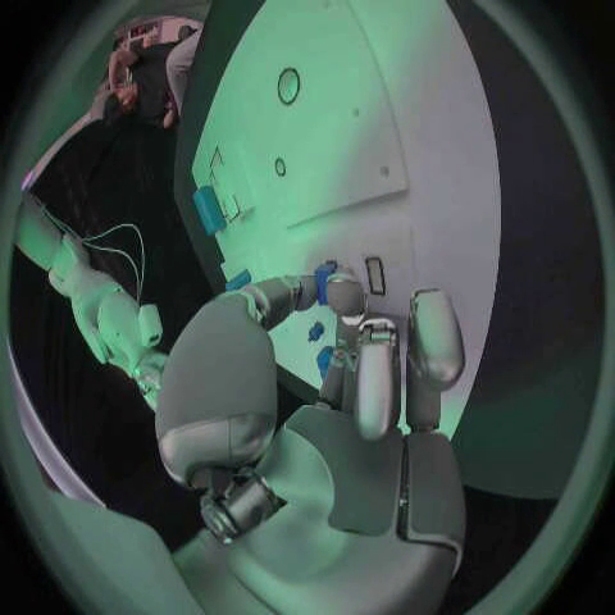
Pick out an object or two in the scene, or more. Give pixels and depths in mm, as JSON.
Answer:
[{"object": "board", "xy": [372, 142], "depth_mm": 75}]

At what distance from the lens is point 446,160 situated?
60 mm

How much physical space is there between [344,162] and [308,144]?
3.0 centimetres

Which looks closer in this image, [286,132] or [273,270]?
[286,132]

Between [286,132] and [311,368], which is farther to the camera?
[311,368]

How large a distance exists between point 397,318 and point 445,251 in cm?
5.2

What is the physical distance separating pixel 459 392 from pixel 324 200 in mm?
171

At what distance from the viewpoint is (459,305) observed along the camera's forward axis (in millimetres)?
87

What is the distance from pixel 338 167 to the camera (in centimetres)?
9.4

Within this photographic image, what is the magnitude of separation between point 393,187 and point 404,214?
0.016m

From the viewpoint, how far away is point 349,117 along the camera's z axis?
0.075m

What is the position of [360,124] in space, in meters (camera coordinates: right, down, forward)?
(0.028, -0.082, 0.073)

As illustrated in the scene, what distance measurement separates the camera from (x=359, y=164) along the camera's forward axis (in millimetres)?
86

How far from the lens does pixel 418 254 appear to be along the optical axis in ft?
0.308

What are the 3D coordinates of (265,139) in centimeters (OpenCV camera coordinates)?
(-3.8, -11.5, 11.7)

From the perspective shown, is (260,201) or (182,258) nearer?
(260,201)

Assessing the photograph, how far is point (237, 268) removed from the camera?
0.281 m

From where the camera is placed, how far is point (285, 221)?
14.9 cm
